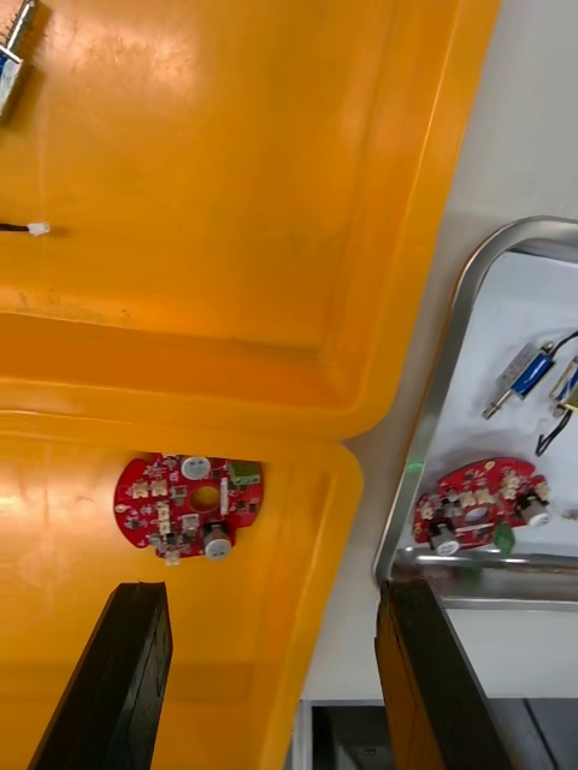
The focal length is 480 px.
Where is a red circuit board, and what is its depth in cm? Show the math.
Position in the image: (475, 501)
Edges: (414, 536), (538, 474)
Span in the image = sqrt((538 - 414)**2 + (536 - 474)**2) = 139 px
Real span ~ 9.2 cm
Distance = focal length * real span / span in the image = 480 * 9.2 / 139 = 31.8 cm
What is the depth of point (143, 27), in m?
0.204
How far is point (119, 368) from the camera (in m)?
0.217
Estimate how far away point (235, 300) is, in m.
0.256
